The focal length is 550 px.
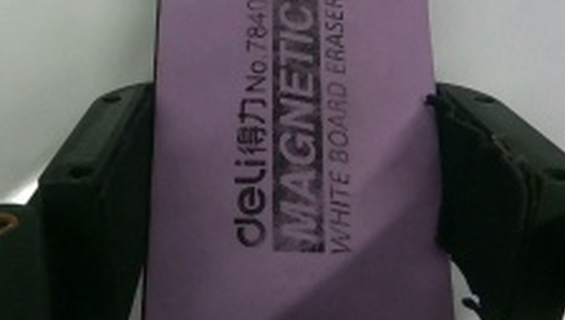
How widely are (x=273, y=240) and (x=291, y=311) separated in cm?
1.0

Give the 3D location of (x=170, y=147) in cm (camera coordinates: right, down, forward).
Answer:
(-1.8, -0.2, 8.5)

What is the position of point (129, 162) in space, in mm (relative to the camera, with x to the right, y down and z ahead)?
(-22, 0, 76)

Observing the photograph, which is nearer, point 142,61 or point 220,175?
point 220,175

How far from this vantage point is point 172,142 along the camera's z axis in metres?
0.086

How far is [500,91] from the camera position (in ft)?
0.418

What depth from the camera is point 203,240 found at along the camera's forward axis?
0.271ft

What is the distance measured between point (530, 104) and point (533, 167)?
65 millimetres

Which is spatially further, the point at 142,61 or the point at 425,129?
the point at 142,61

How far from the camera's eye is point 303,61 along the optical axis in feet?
0.292

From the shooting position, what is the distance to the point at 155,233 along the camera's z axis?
83 millimetres

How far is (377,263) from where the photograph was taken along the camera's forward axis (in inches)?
3.29

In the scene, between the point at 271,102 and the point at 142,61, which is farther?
the point at 142,61

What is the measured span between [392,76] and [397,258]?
2.8cm

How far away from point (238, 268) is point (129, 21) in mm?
75

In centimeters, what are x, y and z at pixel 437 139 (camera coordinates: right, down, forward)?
(2.4, -0.3, 8.8)

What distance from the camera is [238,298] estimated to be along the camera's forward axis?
8.1cm

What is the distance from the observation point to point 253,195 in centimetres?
8.4

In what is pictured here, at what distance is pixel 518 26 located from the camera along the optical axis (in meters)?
0.130

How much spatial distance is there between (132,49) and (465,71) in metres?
0.078
